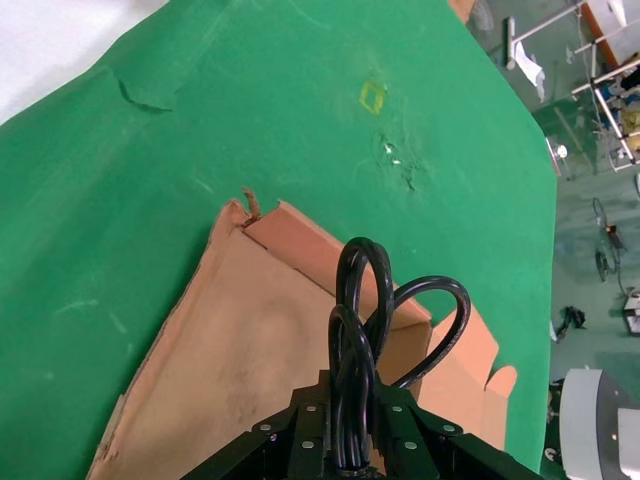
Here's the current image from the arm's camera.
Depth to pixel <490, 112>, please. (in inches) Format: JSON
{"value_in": 24.8}
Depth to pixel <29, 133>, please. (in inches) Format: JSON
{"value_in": 8.7}
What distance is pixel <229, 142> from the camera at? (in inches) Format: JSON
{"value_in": 12.6}
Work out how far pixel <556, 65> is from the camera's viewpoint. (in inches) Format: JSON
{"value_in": 142.0}
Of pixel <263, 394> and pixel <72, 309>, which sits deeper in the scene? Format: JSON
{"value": "pixel <263, 394>"}
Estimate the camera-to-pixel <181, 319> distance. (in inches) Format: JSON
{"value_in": 9.6}
